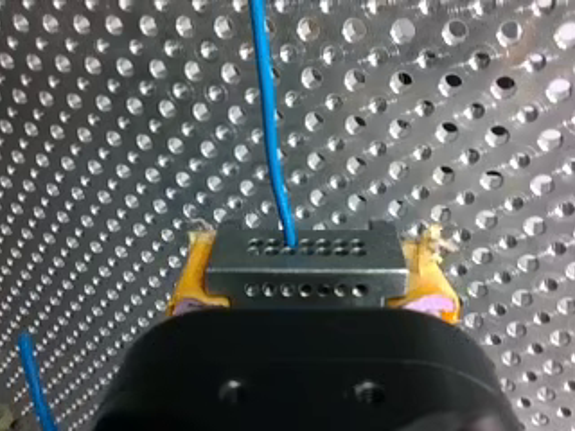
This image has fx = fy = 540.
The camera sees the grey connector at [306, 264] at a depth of 11.5 centimeters.
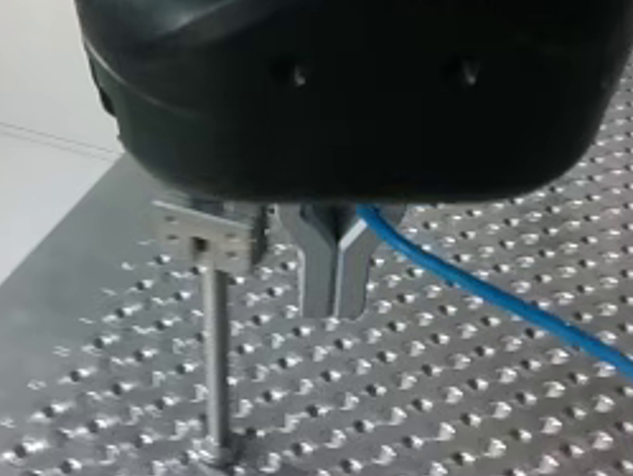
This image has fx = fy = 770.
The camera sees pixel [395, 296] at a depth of 37.6 centimeters.
